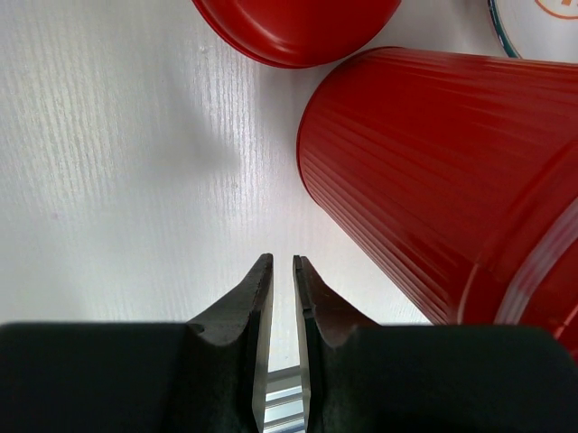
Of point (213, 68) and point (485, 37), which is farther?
point (485, 37)

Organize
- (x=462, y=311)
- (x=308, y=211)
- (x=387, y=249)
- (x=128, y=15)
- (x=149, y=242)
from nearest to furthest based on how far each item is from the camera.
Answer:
1. (x=462, y=311)
2. (x=387, y=249)
3. (x=128, y=15)
4. (x=149, y=242)
5. (x=308, y=211)

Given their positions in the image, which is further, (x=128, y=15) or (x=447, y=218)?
(x=128, y=15)

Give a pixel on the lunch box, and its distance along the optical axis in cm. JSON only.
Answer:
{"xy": [433, 172], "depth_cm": 10.4}

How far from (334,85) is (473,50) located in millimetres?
102

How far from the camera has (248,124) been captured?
185 millimetres

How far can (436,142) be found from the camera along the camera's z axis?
0.11 metres

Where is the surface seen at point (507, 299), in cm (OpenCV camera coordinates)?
(5.0, 1.8, 8.1)

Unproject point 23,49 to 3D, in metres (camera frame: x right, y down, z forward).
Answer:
(-0.107, -0.069, 0.141)

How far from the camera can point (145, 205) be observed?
0.19 metres

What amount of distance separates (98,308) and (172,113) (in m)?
0.12

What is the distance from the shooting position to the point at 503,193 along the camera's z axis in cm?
8.5

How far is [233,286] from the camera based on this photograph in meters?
0.23

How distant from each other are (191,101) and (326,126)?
2.62 inches

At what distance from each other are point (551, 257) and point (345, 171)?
0.09 m

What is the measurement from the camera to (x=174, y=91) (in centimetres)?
16.6

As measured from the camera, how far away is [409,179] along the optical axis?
4.39 inches

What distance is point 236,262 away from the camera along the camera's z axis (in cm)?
22.2
